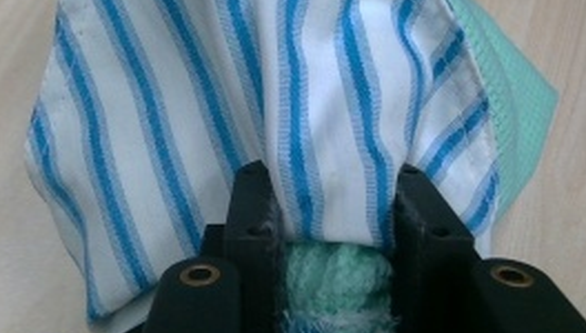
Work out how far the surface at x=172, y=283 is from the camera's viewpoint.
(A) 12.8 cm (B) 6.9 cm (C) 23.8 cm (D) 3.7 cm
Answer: B
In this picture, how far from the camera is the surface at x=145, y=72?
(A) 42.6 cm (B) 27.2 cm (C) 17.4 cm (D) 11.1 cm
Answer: D
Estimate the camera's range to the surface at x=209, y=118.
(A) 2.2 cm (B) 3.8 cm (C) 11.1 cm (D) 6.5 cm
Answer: C
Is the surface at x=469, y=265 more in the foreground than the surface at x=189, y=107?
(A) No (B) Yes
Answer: B
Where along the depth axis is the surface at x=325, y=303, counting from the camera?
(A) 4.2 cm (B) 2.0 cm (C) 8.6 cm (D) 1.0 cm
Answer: C
